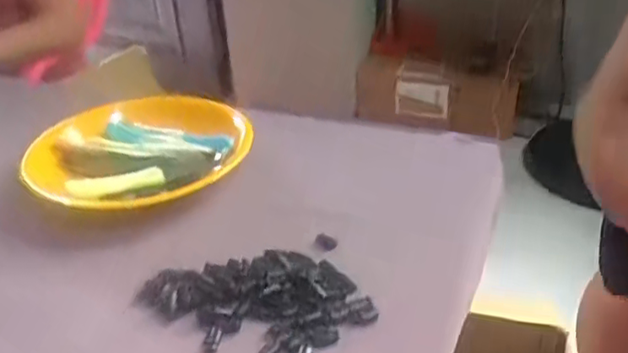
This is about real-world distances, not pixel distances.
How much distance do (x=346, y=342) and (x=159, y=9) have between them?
180.2 cm

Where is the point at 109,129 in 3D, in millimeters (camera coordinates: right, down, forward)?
(-246, -56, 739)

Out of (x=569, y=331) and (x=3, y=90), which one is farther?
(x=3, y=90)

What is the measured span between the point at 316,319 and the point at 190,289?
10.8 cm

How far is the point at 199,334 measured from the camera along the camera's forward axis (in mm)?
479

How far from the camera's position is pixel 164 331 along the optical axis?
48.0 centimetres

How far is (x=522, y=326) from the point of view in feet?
2.842

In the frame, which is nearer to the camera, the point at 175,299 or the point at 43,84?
the point at 175,299

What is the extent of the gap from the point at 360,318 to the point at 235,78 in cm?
147.9

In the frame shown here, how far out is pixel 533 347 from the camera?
0.879m

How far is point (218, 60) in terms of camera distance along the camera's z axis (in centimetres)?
196.1

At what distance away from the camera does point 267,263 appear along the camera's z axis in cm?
52.8

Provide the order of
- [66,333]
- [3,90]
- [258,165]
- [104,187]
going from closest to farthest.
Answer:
1. [66,333]
2. [104,187]
3. [258,165]
4. [3,90]

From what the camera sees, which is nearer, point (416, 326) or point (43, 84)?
point (416, 326)

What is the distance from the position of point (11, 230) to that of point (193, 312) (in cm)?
25.9

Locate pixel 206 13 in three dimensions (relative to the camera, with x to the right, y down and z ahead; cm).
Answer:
(-32.2, -48.9, 184.1)

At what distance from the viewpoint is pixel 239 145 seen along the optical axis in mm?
677

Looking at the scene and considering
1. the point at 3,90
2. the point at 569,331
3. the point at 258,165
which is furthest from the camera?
the point at 3,90

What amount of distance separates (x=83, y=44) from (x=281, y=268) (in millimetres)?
813

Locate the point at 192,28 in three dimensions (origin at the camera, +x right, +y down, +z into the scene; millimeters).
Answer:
(-384, -469, 1950)

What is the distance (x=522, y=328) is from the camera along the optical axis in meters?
0.865

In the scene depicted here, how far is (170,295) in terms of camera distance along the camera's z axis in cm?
50.2

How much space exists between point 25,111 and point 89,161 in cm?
41.0
